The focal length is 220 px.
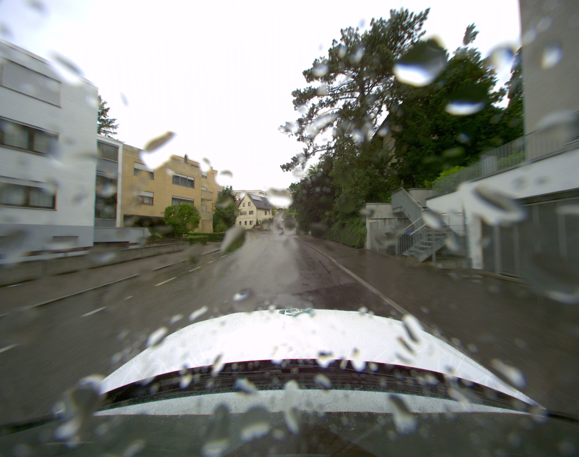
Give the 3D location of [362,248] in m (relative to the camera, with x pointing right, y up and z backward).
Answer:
(4.39, -1.34, -13.83)

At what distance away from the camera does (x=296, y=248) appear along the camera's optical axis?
643 inches

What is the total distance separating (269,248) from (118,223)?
49.8ft

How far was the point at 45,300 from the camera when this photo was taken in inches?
188

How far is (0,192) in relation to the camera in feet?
33.1

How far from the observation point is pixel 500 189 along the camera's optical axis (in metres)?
6.81

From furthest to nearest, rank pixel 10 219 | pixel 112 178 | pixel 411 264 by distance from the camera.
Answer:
pixel 112 178
pixel 10 219
pixel 411 264

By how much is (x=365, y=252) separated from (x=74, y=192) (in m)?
17.2

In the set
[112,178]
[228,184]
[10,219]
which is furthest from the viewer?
[228,184]

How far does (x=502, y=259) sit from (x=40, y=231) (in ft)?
66.0

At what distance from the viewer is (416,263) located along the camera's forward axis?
321 inches

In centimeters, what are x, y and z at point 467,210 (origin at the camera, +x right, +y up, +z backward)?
(657, 64, -818)

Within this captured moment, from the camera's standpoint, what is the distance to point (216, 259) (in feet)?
36.2

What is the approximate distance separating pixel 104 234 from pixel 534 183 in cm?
2310

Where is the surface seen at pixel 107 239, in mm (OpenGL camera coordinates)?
(-14015, -934, -16331)

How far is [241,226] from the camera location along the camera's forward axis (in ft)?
233

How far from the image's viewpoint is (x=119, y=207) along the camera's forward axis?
20.6m

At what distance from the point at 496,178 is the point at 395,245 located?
419 cm

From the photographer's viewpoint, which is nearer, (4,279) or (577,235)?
(577,235)

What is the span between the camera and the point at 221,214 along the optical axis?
3090 cm

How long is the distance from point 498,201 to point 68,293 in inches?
489

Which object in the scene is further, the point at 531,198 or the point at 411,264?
the point at 411,264

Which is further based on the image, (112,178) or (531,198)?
(112,178)
